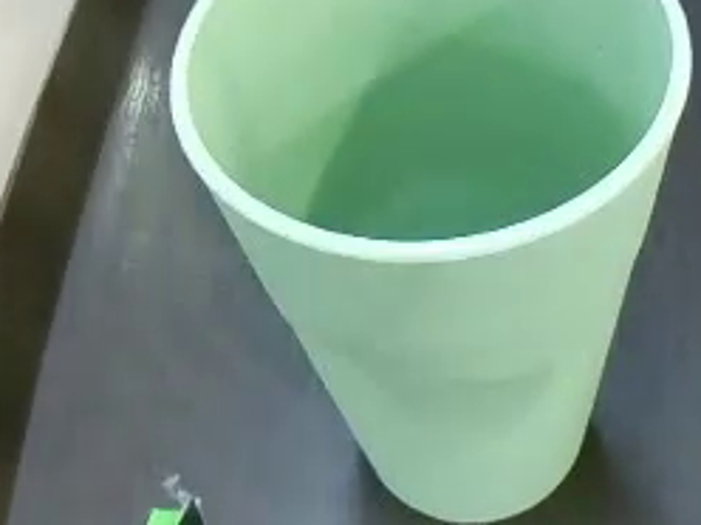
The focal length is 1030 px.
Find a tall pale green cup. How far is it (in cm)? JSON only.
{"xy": [431, 80], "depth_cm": 22.7}
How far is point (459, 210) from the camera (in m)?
0.26
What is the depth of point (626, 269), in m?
0.19
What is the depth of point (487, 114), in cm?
23.4
